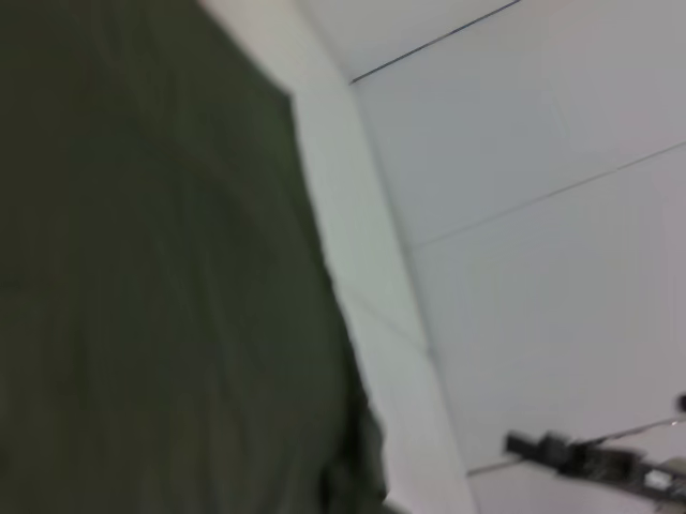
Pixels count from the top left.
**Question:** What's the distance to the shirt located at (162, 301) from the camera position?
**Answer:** I'd estimate 39.9 cm.

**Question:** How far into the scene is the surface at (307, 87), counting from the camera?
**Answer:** I'd estimate 94.5 cm.

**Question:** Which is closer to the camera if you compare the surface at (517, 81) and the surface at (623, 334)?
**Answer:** It's the surface at (623, 334).

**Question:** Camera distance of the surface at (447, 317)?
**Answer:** Approximately 106.7 cm.

